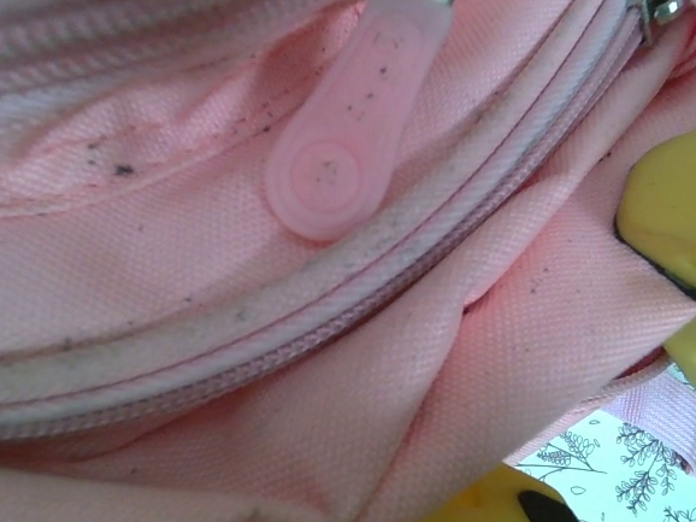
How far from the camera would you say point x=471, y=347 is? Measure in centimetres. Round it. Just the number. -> 7
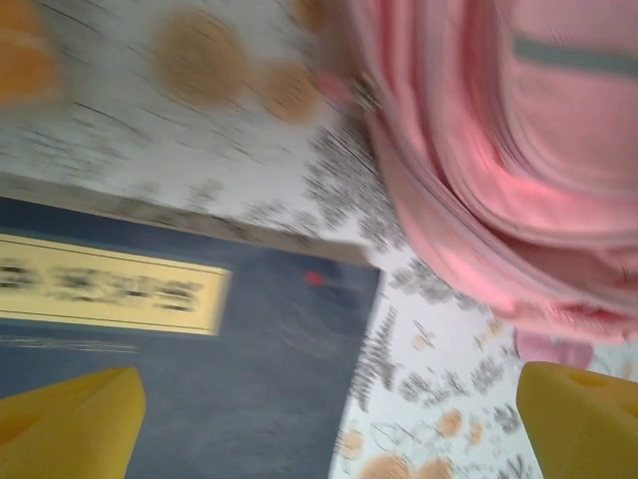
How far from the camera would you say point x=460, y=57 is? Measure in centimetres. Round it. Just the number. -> 16
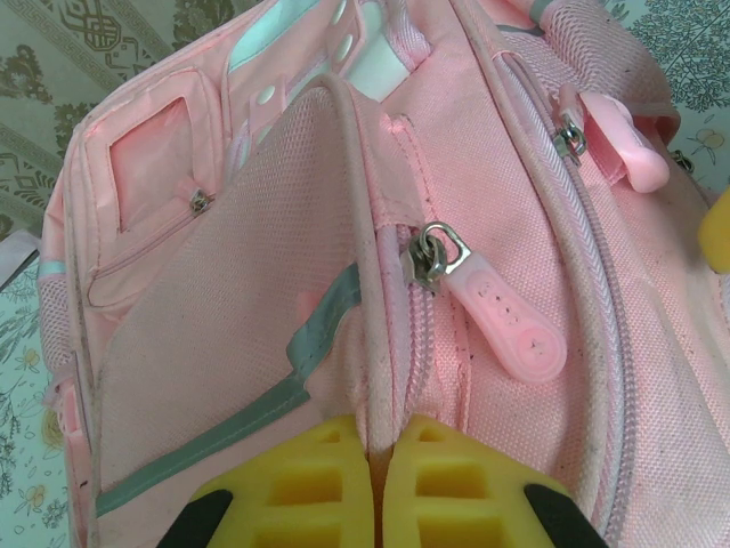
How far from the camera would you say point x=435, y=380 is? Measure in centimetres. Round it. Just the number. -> 9
